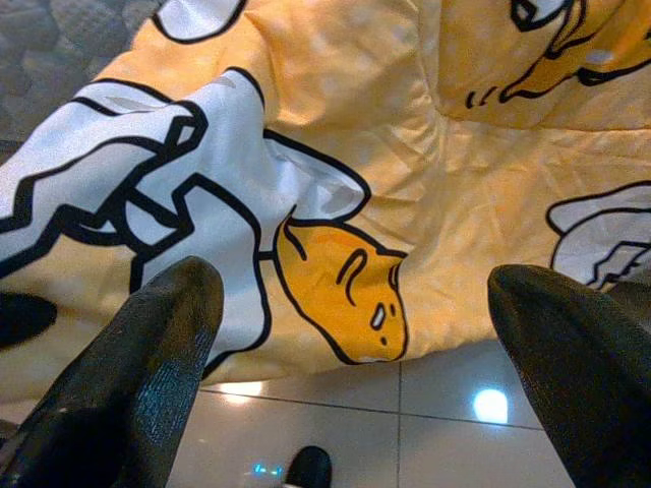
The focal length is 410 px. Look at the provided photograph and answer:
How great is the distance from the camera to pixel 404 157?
31.4 centimetres

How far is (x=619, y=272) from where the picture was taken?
0.429 meters

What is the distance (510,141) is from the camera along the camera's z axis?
0.370 m

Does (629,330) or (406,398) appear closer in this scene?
(629,330)

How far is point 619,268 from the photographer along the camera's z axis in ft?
1.399

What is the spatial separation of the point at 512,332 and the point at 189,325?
72 millimetres

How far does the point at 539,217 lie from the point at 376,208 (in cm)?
18.6

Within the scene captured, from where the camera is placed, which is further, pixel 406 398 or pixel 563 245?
pixel 406 398

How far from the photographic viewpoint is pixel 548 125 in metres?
0.358

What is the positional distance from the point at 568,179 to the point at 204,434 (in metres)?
0.631

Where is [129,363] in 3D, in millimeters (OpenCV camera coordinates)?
(-30, 18, 63)

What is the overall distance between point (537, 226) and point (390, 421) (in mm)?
420

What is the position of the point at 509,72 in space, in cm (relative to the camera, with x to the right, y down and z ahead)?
(14.2, -13.1, 31.3)

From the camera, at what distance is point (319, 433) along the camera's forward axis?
666mm

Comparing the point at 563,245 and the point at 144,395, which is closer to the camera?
the point at 144,395

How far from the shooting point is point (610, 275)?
1.413ft

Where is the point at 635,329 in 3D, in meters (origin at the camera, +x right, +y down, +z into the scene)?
(0.052, 0.014, 0.068)

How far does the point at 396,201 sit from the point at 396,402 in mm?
469

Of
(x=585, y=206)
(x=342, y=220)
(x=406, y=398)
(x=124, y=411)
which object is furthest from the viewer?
(x=406, y=398)

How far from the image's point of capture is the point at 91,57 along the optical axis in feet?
1.417

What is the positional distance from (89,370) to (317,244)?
25.3 centimetres

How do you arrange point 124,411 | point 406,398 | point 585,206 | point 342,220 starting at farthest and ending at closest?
point 406,398 > point 585,206 > point 342,220 > point 124,411

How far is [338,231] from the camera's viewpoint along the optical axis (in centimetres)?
31.8
